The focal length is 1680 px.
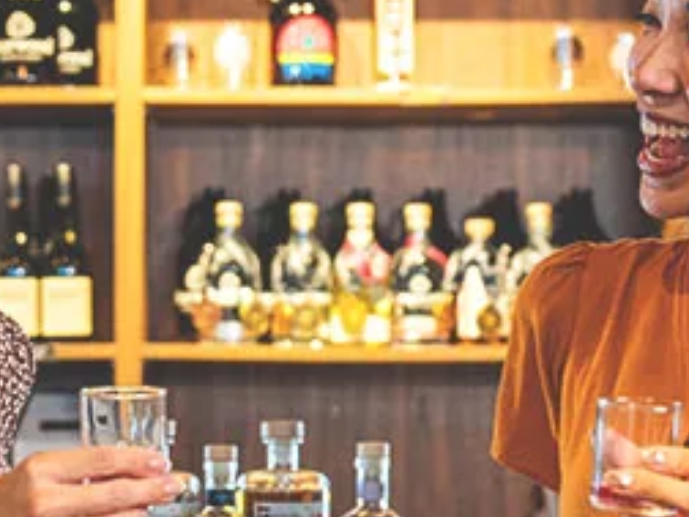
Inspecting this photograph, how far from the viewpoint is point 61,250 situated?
10.8 feet

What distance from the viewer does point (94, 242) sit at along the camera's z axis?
3341 mm

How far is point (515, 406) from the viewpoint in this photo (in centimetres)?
143

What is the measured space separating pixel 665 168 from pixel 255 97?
1.82m

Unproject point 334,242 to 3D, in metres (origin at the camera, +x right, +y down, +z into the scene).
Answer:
(-0.02, -0.03, 3.35)

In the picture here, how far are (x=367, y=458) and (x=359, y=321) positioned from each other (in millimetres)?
1449

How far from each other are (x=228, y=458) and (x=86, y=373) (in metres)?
1.57

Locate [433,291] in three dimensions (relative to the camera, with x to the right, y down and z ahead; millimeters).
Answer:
(168, 63, 3183)

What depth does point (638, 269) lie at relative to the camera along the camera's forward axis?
1378 mm

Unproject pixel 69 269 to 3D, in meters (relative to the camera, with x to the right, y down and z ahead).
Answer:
(-0.54, 0.02, 3.27)

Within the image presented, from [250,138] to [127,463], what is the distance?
2285 mm

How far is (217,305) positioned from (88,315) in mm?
244

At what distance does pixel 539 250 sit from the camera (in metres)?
3.26

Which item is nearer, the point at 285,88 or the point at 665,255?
the point at 665,255

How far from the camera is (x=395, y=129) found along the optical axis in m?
3.38

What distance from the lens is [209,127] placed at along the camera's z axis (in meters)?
3.37

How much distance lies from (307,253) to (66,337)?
0.49m

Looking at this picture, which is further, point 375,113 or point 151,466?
point 375,113

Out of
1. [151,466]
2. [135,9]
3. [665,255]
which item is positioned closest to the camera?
[151,466]

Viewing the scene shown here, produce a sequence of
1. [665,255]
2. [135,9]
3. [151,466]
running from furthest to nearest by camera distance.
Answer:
[135,9] → [665,255] → [151,466]

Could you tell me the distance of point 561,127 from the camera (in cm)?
338

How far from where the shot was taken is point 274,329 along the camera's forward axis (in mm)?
3168

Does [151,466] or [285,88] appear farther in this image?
[285,88]
